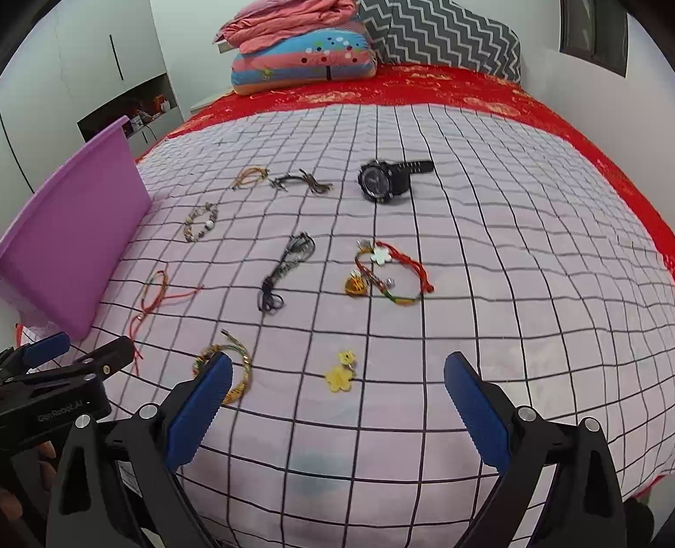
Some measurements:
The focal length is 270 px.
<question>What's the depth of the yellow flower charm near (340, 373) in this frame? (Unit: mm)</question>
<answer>196 millimetres.</answer>
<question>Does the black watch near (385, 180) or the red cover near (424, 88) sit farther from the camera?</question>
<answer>The red cover.</answer>
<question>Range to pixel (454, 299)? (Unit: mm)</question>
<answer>227 millimetres.</answer>
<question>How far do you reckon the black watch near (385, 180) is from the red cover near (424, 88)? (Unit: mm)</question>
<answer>846 millimetres.</answer>
